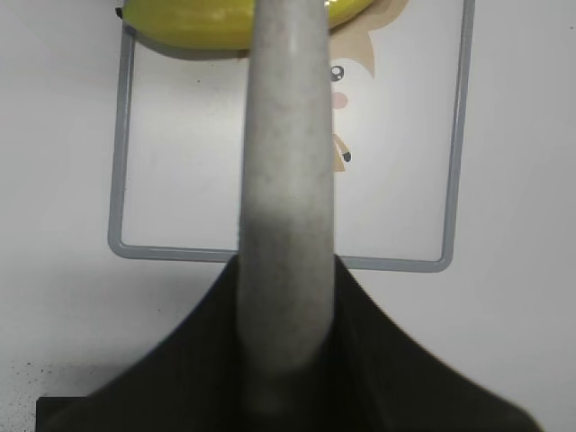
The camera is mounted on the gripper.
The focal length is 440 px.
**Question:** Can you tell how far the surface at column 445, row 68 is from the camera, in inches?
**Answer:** 11.2 inches

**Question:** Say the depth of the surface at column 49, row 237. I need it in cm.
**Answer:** 26.8 centimeters

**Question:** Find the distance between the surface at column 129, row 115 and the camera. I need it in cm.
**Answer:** 26.9 centimeters

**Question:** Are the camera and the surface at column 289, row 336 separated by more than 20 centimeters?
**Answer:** No

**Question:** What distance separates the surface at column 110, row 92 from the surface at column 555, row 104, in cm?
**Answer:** 28.7 centimeters

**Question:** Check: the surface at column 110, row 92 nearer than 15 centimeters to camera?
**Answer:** No

